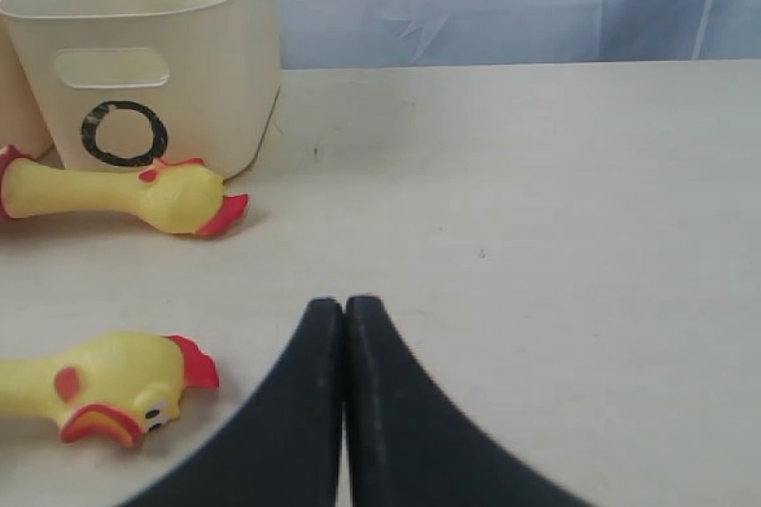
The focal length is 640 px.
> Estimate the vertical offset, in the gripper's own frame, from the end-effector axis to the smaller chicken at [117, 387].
down: 12.9 cm
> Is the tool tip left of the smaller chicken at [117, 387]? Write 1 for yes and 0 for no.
0
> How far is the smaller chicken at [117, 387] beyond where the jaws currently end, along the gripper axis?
15.0 cm
